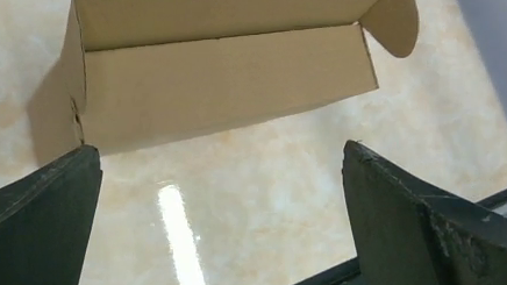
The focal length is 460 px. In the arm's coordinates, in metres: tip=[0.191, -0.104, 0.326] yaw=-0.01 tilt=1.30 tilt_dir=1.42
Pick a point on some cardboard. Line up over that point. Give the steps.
Cardboard: at (168, 61)
Spot straight below the gripper: (66, 236)
Gap right in the picture ≈ 0.025 m
Gap up in the picture ≈ 0.099 m
Picture right, in the arm's axes = (cos(yaw), sin(yaw)) = (cos(-0.01), sin(-0.01)) = (1.000, -0.010)
Picture up, in the arm's axes = (-sin(yaw), cos(yaw)) = (0.010, 1.000)
Move = gap right × picture right + gap up × picture up = 0.025 × (1.000, -0.010) + 0.099 × (0.010, 1.000) = (0.026, 0.099) m
New position = tip + move = (0.191, -0.104) + (0.026, 0.099) = (0.217, -0.005) m
Distance to move = √(0.026² + 0.099²) = 0.102 m
Lined up to begin with (within 0.02 m)? 0.102 ≥ 0.02, so no
